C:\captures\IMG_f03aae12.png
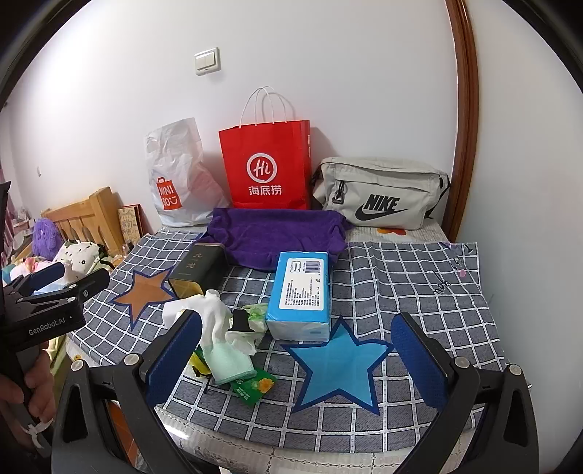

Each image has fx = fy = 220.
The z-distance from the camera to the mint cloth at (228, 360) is 26 cm.
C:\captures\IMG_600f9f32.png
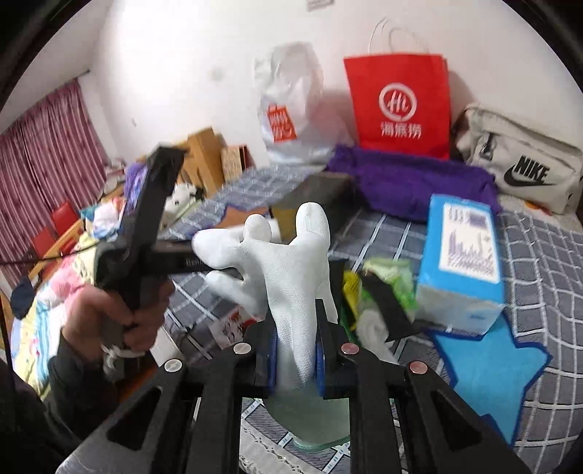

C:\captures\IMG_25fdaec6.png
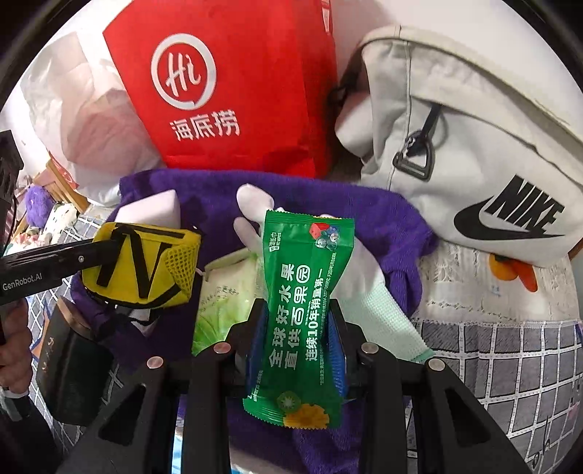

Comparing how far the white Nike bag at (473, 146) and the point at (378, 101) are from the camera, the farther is the point at (378, 101).
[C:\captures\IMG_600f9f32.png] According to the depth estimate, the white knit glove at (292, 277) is 10 cm from the camera.
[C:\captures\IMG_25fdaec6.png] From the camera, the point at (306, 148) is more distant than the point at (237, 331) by 10 cm.
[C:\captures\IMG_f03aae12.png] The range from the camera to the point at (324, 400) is 24 cm.
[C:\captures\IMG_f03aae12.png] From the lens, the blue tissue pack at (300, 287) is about 35 cm away.
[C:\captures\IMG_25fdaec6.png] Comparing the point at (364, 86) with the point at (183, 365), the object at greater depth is the point at (364, 86).
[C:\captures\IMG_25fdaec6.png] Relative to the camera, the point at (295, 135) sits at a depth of 18 cm.
